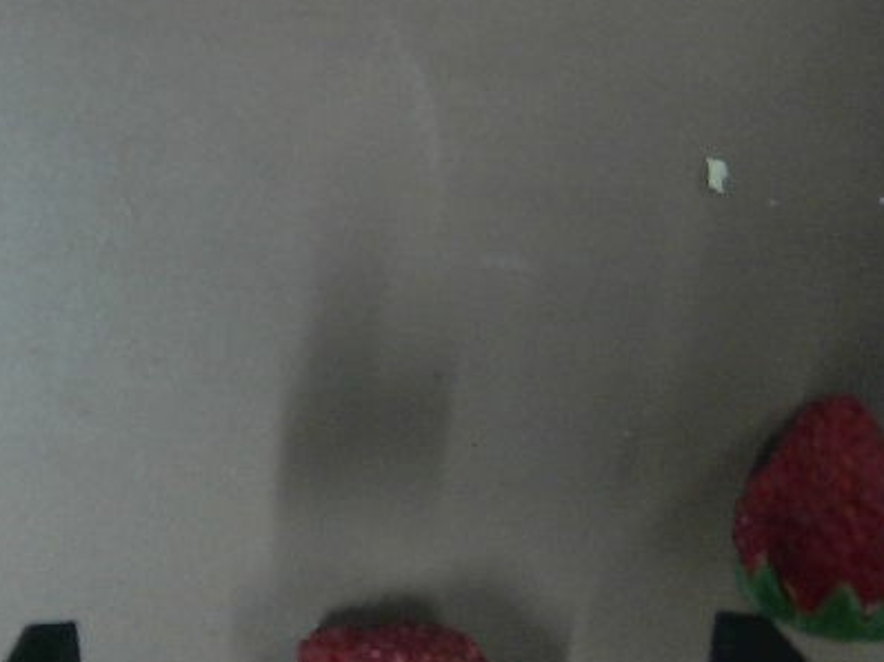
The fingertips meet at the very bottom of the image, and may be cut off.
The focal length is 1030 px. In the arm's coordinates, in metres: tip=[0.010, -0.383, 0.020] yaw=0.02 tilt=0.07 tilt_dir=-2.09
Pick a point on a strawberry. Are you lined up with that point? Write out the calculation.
Strawberry: at (838, 525)
Where the gripper would land: (386, 567)
Gap right in the image ≈ 0.069 m
Gap up in the image ≈ 0.018 m
Image right, in the arm's axes = (cos(yaw), sin(yaw)) = (cos(0.02), sin(0.02)) = (1.000, 0.020)
Image up, in the arm's axes = (-sin(yaw), cos(yaw)) = (-0.020, 1.000)
Move = gap right × image right + gap up × image up = 0.069 × (1.000, 0.020) + 0.018 × (-0.020, 1.000) = (0.069, 0.019) m
New position = tip + move = (0.010, -0.383) + (0.069, 0.019) = (0.079, -0.364) m
Distance to move = √(0.069² + 0.019²) = 0.072 m
Lined up (within 0.02 m)? 0.072 ≥ 0.02, so no
